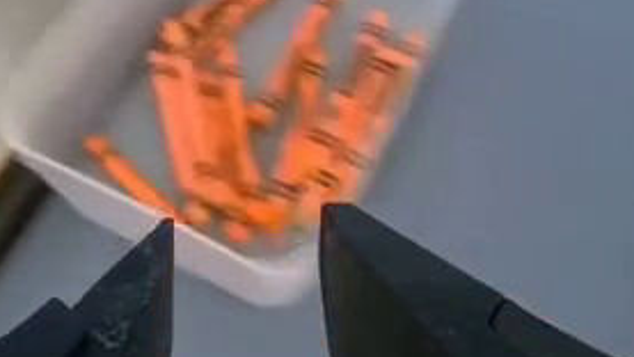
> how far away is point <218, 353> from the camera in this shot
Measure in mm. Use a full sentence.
Point <218, 353> appears at a camera distance of 280 mm.
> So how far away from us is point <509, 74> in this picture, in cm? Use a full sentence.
The distance from the camera to point <509, 74> is 34.4 cm.
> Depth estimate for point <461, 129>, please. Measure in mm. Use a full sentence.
Point <461, 129> appears at a camera distance of 330 mm.
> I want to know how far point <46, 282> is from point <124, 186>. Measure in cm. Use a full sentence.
A string stretched from point <46, 282> to point <124, 186> would measure 5.0 cm.
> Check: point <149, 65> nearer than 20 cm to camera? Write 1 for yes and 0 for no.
0
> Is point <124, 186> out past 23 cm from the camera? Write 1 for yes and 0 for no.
1
